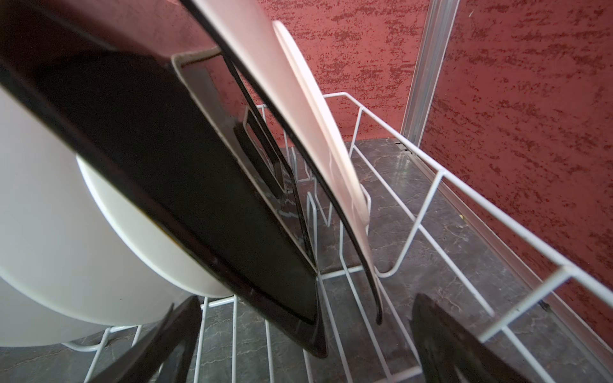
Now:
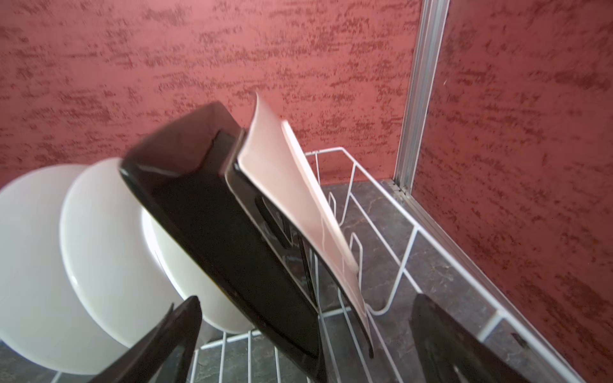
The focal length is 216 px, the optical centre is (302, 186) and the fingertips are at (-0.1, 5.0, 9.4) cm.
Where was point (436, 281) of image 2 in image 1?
[449, 242]
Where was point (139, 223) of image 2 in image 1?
[77, 165]
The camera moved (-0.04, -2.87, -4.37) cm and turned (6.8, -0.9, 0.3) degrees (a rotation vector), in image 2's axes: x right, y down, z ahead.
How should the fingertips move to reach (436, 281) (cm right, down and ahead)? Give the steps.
Match in image 1: (449, 242)
Lens distortion: small
Corrected for the turn = (449, 242) rotated by (-6.8, 0.9, -0.3) degrees = (460, 270)
Disparity in x = 460 - 436 = 24 px
Pixels from centre = 460 - 302 = 158 px
Depth = (focal length * move right - pixels from centre * move ahead) / disparity = (216 * (-0.04) - 158 * (-4.37)) / 24 = (-8.64 - (-690.46)) / 24 = 681.82 / 24 = 28.4 cm
Right of the camera ≈ 17.6 cm
Down from the camera ≈ 11.8 cm
Offset = (right, down, depth) - fingertips = (17.6, 11.8, 28.4) - (-0.1, 5.0, 9.4) = (17.7, 6.8, 19.0) cm
If I closed now, would that point be between the fingertips? no
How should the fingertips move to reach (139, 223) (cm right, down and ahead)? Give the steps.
Match in image 1: (77, 165)
Lens distortion: small
Corrected for the turn = (77, 165) rotated by (-6.8, 0.9, -0.3) degrees = (85, 192)
Disparity in x = 85 - 139 = -54 px
Pixels from centre = 85 - 302 = -217 px
Depth = (focal length * move right - pixels from centre * move ahead) / disparity = (216 * (-0.04) - (-217) * (-4.37)) / (-54) = (-8.64 - 948.29) / (-54) = -956.93 / (-54) = 17.7 cm
Right of the camera = (x - centre x) * depth / focal length = (139 - 302) * 17.7 / 216 = -13.4 cm
Down from the camera = (y - centre y) * depth / focal length = (223 - 186) * 17.7 / 216 = 3.0 cm
Offset = (right, down, depth) - fingertips = (-13.4, 3.0, 17.7) - (-0.1, 5.0, 9.4) = (-13.3, -2.0, 8.3) cm
If I closed now, would that point be between the fingertips? no
